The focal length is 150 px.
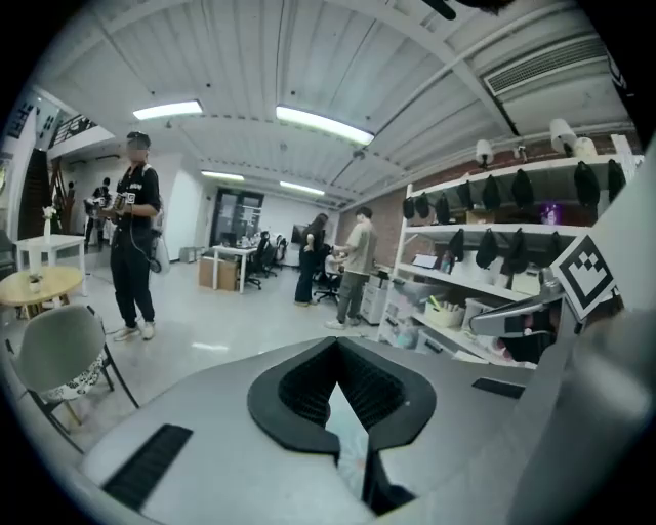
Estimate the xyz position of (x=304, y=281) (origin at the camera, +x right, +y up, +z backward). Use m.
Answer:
(-0.440, -0.319, -2.482)

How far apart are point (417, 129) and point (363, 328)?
2.893 meters

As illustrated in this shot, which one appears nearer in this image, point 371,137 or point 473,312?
point 473,312

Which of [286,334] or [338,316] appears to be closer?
[286,334]

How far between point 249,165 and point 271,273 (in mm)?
3004

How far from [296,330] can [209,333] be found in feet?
3.148

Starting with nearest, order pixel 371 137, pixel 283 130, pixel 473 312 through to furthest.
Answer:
pixel 473 312
pixel 371 137
pixel 283 130

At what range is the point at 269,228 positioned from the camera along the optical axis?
4.791m

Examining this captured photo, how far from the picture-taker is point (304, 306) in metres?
2.525

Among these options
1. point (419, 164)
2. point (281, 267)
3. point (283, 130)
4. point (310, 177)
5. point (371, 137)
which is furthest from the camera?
point (281, 267)

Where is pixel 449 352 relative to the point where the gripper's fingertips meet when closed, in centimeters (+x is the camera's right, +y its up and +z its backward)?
(87.7, -63.0, -79.8)

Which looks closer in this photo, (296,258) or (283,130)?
(283,130)

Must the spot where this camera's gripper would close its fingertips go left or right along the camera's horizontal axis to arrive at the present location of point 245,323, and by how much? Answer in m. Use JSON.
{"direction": "left", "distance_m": 1.029}

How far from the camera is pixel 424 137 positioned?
1.668 metres

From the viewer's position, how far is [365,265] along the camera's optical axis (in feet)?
6.565

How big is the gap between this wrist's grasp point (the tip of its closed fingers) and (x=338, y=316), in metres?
2.078

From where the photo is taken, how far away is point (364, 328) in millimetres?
2097

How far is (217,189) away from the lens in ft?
14.384

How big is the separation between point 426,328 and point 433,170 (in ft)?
7.240

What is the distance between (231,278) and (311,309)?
1.479 metres

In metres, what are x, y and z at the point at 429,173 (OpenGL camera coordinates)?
(1.529, 1.379, -1.999)

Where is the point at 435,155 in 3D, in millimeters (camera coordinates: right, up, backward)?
(1674, 1736, -1954)

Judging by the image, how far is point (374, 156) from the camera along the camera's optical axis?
242.2 cm

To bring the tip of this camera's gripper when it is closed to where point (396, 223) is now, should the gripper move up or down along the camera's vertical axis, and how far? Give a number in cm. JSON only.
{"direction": "up", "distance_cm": 79.6}

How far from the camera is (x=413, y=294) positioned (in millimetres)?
1335

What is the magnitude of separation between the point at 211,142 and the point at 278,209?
9.014 ft

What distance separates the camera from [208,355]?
982 millimetres
